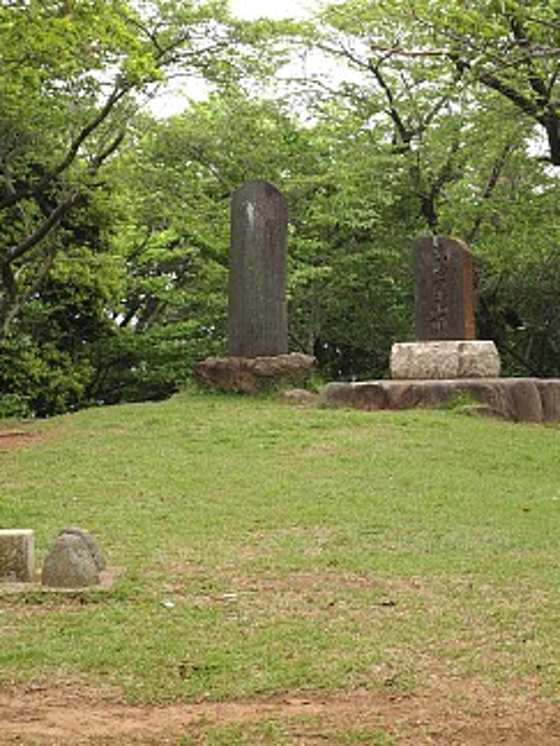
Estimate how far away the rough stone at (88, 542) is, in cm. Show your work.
Edges: (63, 528), (105, 569)
True span ≈ 36.3 cm
Span in pixels = √((105 - 63)² + (569 - 528)²) = 59 px
Focal length ≈ 1270 px
Distance = focal length × true span / span in pixels = 1270 × 36.3 / 59 = 781.4 cm
